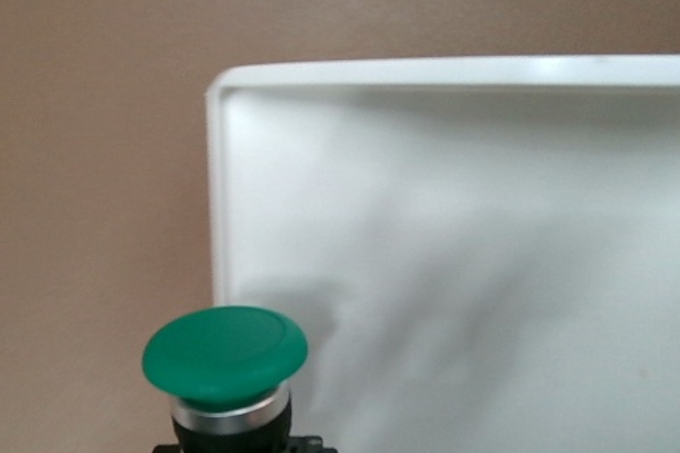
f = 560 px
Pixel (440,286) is 6.9 centimeters above the table.
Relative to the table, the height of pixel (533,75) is 12.0 centimeters.
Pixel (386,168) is 7.2 centimeters above the table.
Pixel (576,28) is 0.0 centimeters above the table.
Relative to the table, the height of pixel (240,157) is 7.5 centimeters.
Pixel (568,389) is 7.2 centimeters above the table.
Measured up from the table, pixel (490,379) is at 6.9 centimeters.
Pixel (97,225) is 0.0 centimeters above the table.
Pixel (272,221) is 7.2 centimeters above the table.
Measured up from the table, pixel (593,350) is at 7.2 centimeters.
